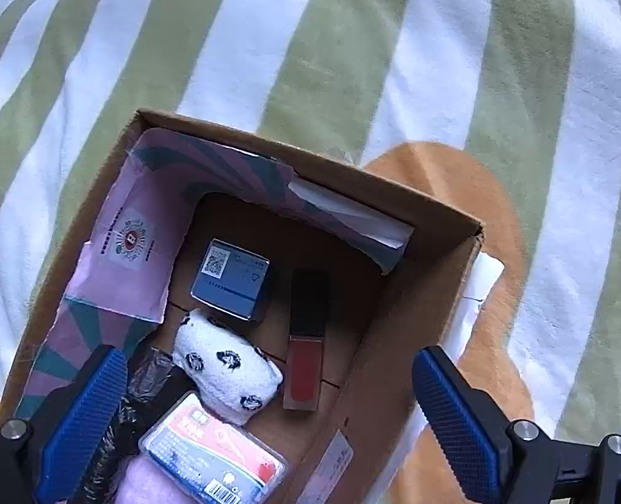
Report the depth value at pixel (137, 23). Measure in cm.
Approximately 25.6 cm
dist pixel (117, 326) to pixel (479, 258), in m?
Approximately 0.191 m
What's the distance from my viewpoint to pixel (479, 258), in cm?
Approximately 13.7 cm
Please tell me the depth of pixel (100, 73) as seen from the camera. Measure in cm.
Approximately 26.0 cm
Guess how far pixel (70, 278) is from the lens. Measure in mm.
Approximately 152 mm
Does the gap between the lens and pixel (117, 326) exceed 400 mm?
No
